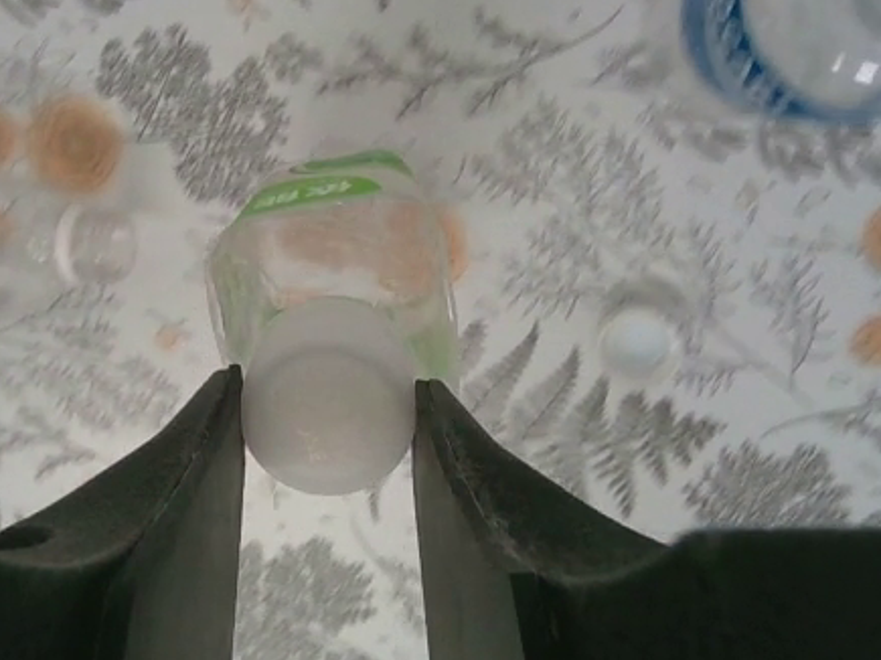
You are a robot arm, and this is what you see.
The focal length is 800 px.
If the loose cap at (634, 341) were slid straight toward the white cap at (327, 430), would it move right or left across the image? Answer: left
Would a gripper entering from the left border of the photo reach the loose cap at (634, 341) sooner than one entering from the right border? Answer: no
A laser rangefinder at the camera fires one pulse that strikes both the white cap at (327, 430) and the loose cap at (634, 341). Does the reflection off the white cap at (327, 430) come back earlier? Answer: yes
